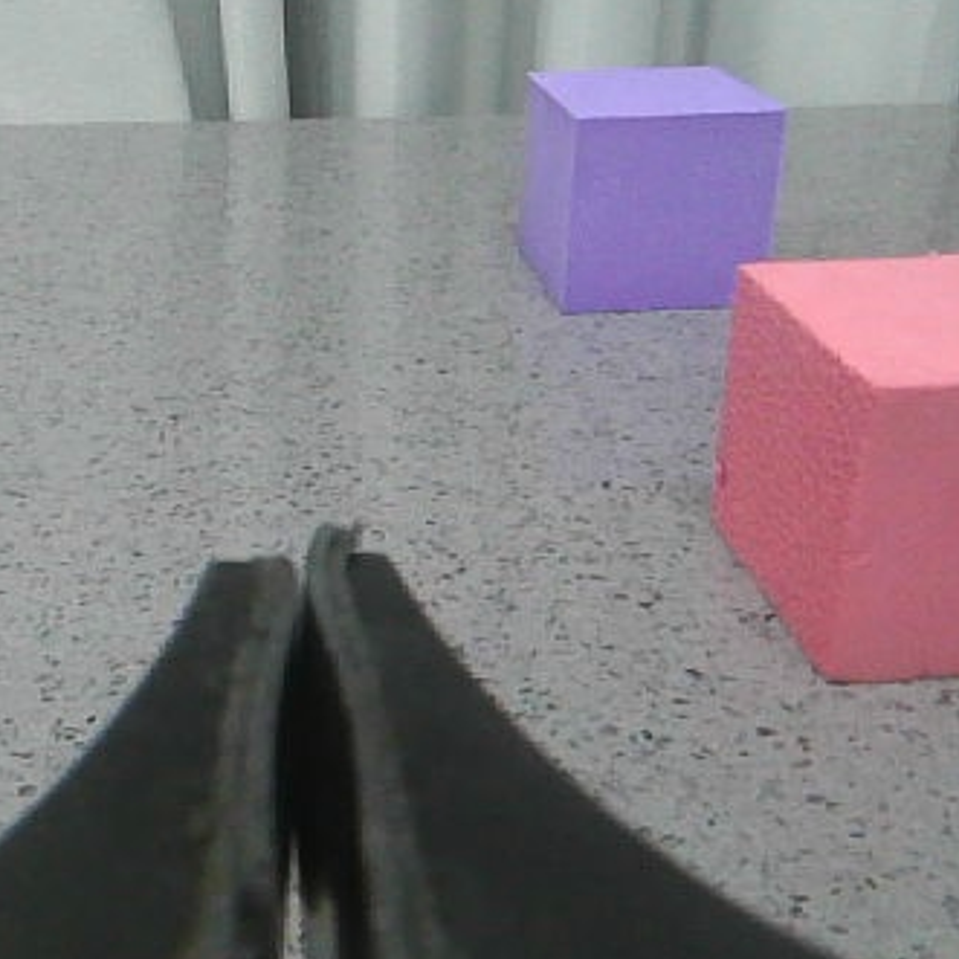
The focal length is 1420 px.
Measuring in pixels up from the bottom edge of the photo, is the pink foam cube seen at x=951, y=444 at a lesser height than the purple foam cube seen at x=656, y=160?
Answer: yes
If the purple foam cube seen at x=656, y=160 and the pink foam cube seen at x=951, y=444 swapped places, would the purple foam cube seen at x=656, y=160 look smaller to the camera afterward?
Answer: no
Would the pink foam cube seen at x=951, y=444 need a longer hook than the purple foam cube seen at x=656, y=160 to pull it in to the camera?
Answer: no
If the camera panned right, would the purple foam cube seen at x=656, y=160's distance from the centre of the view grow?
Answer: no
